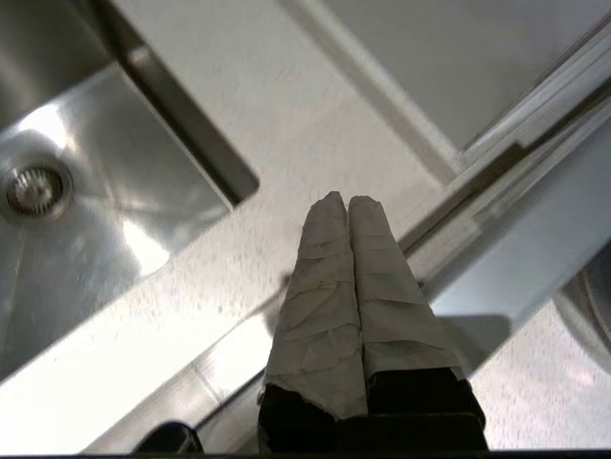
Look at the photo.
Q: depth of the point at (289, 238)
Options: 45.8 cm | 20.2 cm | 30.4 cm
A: 45.8 cm
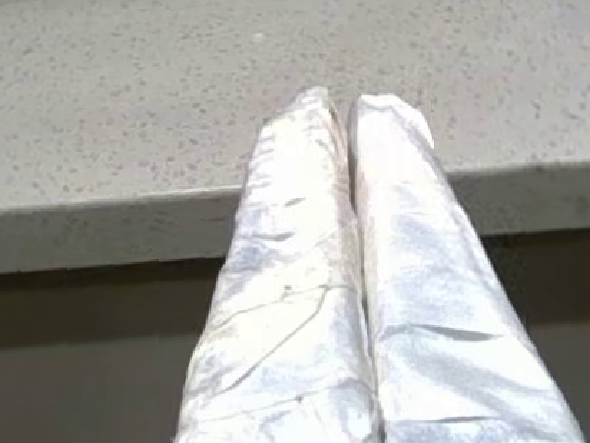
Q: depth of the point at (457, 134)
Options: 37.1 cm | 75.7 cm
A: 37.1 cm
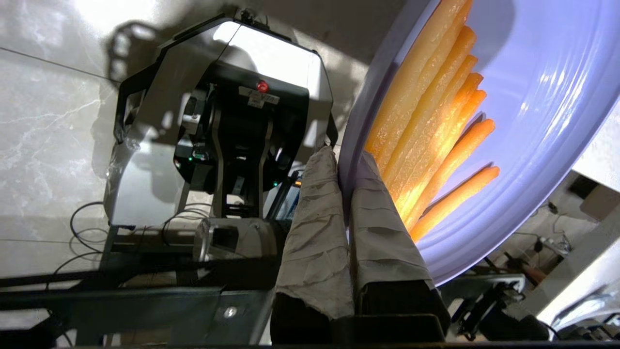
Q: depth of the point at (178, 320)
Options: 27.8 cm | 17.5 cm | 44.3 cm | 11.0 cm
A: 27.8 cm
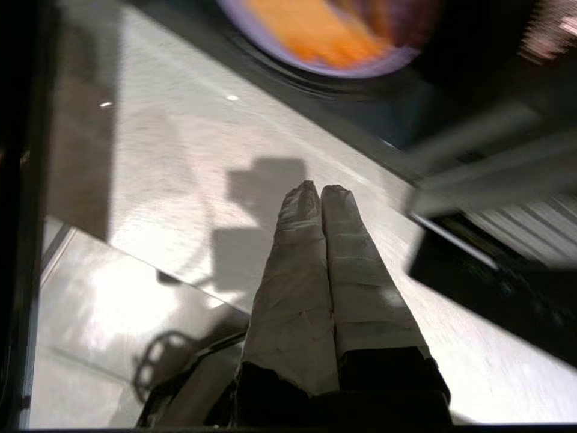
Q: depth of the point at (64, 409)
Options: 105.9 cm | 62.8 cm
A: 105.9 cm
